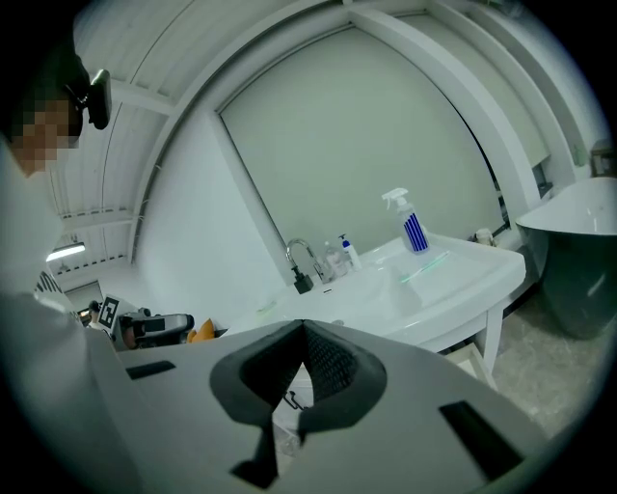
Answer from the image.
Would you say the spot at (308,161) lies more than 500 millimetres from where the camera is? yes
Would you say the spot at (230,132) lies more than 700 millimetres from where the camera is? yes
Would you say the spot at (347,130) lies more than 320 millimetres from where the camera is? yes
Would you say the spot at (205,284) lies more than 2000 millimetres from where the camera is? no
Would you say the spot at (205,264) lies more than 370 millimetres from where the camera is? yes
Would you say the spot at (222,209) lies more than 2000 millimetres from where the camera is? no
Straight-line distance, the spot at (205,264) to the spot at (230,132), in mm? Just the number. 1015
